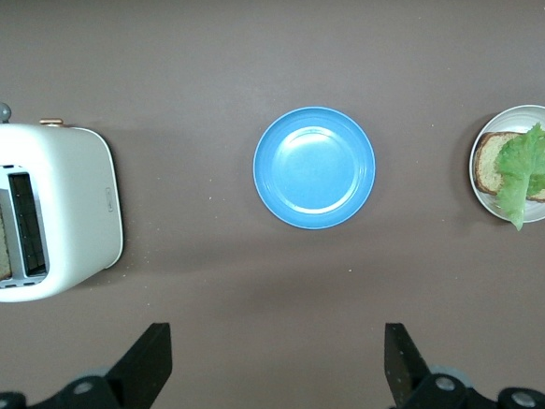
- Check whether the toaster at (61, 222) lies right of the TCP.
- no
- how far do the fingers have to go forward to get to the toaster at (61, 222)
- 28.3 centimetres
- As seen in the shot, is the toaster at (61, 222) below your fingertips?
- no
